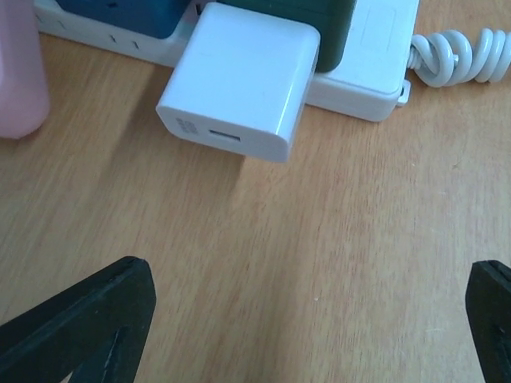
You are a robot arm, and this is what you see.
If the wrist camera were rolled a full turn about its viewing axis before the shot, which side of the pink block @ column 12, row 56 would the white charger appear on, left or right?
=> right
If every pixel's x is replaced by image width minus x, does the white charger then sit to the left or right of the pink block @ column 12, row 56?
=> left
